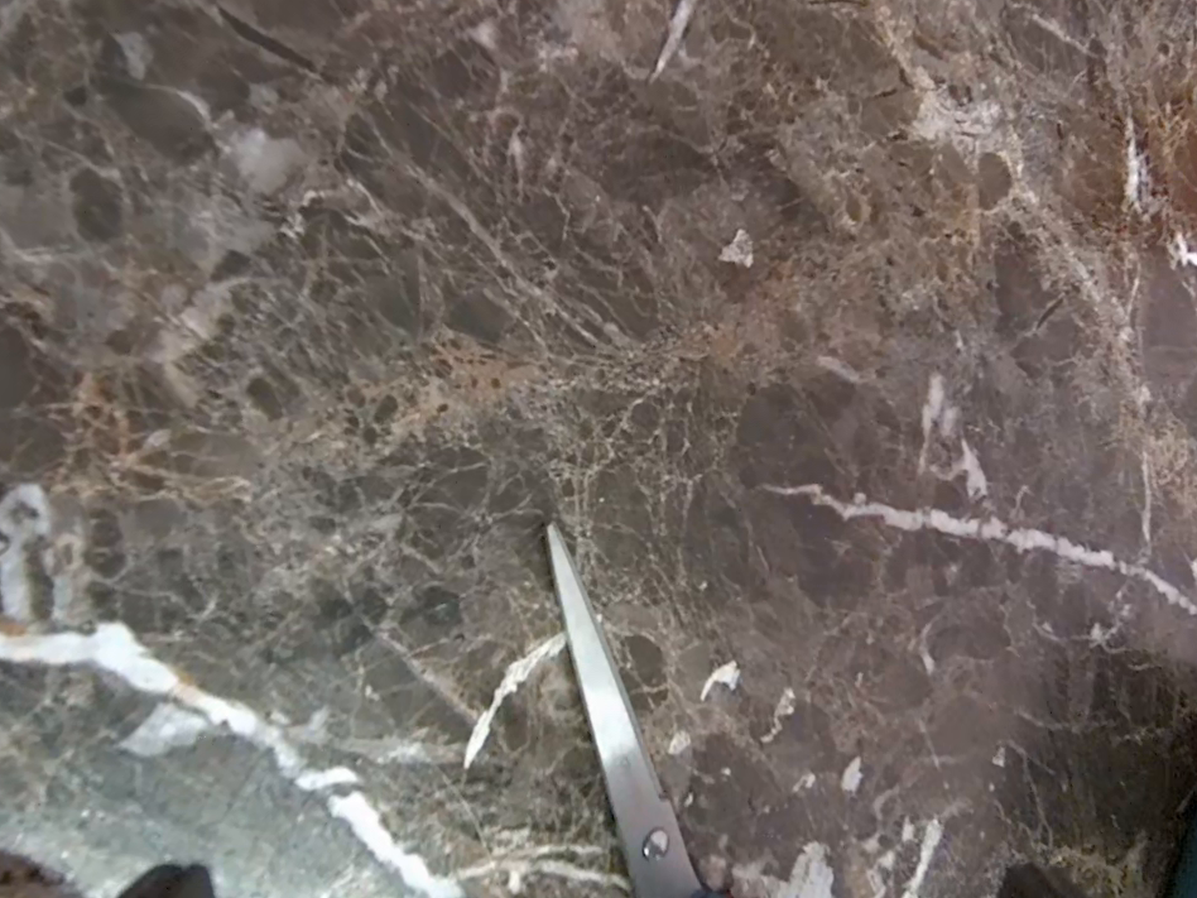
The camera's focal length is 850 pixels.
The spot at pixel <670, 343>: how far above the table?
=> 0.0 cm.
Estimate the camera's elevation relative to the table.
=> 16.5 cm.
